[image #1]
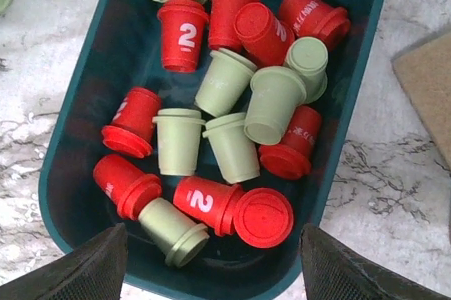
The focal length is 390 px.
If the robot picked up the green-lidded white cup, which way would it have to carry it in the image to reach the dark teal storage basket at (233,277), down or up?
Down

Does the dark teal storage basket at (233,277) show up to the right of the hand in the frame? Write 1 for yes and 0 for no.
1

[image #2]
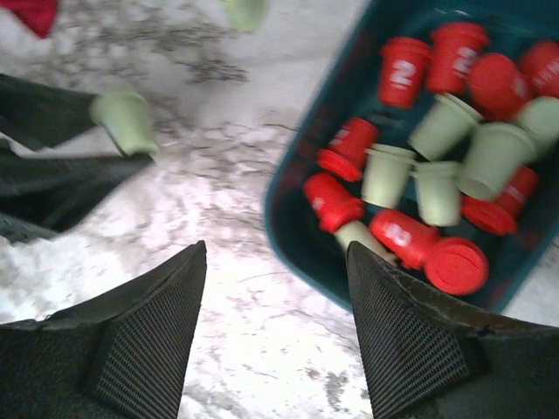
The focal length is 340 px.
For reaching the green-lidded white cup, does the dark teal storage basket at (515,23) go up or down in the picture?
Down

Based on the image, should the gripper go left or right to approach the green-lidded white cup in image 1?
Right

